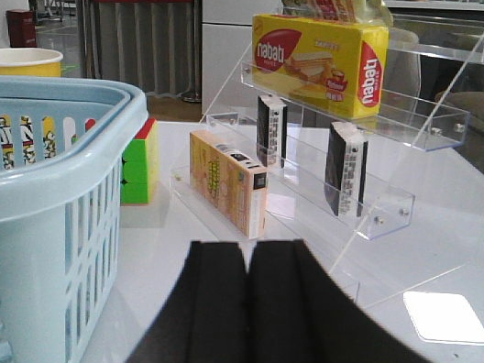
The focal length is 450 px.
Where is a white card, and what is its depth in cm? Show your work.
Position in the image: (444, 317)
Endpoints: (409, 316), (480, 320)
Apparent size = √((480 - 409)² + (320 - 316)²) = 71 px
Actual size ≈ 6.2 cm
Depth = focal length · actual size / apparent size = 450 · 6.2 / 71 = 39.3 cm
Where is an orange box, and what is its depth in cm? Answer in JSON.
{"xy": [228, 181], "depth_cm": 51.9}
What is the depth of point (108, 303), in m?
0.406
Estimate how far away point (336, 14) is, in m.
0.521
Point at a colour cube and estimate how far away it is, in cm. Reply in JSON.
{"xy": [139, 163], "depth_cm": 56.1}
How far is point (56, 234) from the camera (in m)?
0.243
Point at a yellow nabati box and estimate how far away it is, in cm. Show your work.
Position in the image: (319, 62)
Endpoints: (313, 105), (322, 20)
Apparent size = √((322 - 313)² + (105 - 20)²) = 85 px
Actual size ≈ 9.2 cm
Depth = focal length · actual size / apparent size = 450 · 9.2 / 85 = 48.7 cm
